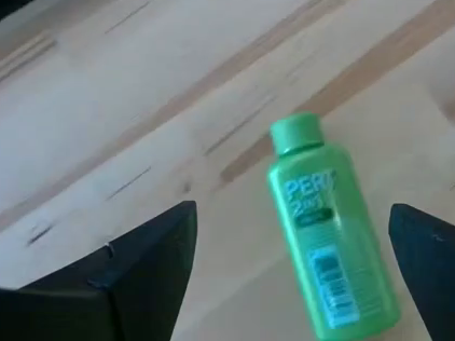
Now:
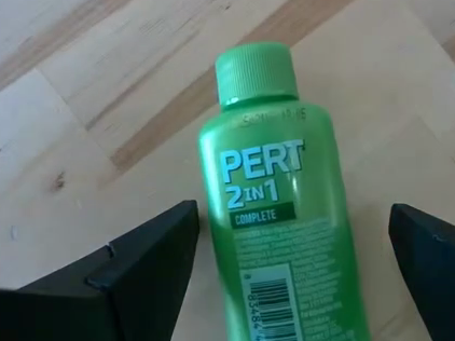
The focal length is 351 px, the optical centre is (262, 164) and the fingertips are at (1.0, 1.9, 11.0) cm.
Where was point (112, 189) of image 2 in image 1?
[221, 194]
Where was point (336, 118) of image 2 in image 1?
[359, 155]
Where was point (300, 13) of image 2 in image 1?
[338, 87]
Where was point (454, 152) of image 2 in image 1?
[449, 180]
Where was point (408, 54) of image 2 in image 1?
[413, 114]
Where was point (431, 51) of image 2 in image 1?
[431, 112]
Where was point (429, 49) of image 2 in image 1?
[429, 111]
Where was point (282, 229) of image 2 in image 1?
[327, 223]
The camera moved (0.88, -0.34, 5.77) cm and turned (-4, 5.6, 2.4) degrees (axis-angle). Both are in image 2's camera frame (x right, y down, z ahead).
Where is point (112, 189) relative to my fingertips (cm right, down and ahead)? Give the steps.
Same point in image 1: (221, 194)
Lens distortion: small
Corrected for the turn = (221, 194) rotated by (4, -5.6, -2.4) degrees = (187, 172)
Shift in x = 187 - 112 = 75 px
Pixels from centre = 187 - 262 = -75 px
Depth = (focal length * move right - pixels from centre * move ahead) / shift = (351 * 0.88 - (-75) * 5.77) / 75 = (308.88 - (-432.75)) / 75 = 741.63 / 75 = 9.9 cm
Right of the camera = (x - centre x) * depth / focal length = (112 - 262) * 9.9 / 351 = -4.2 cm
Down from the camera = (y - centre y) * depth / focal length = (189 - 164) * 9.9 / 351 = 0.7 cm
Offset = (right, down, depth) - fingertips = (-4.2, 0.7, 9.9) - (1.0, 1.9, 11.0) = (-5.2, -1.2, -1.1) cm
Between the fingers? no
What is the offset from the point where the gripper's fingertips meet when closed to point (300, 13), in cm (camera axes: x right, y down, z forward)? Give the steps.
Same point in image 1: (338, 87)
Lens distortion: small
Corrected for the turn = (338, 87) rotated by (4, -5.6, -2.4) degrees = (300, 60)
Shift in y = 60 - 13 = 47 px
Pixels from centre = 60 - 164 = -104 px
Depth = (focal length * move down - pixels from centre * move ahead) / shift = (351 * (-0.34) - (-104) * 5.77) / 47 = (-119.34 - (-600.08)) / 47 = 480.74 / 47 = 10.2 cm
Right of the camera = (x - centre x) * depth / focal length = (300 - 262) * 10.2 / 351 = 1.1 cm
Down from the camera = (y - centre y) * depth / focal length = (13 - 164) * 10.2 / 351 = -4.4 cm
Offset = (right, down, depth) - fingertips = (1.1, -4.4, 10.2) - (1.0, 1.9, 11.0) = (0.1, -6.3, -0.8) cm
Between the fingers? no
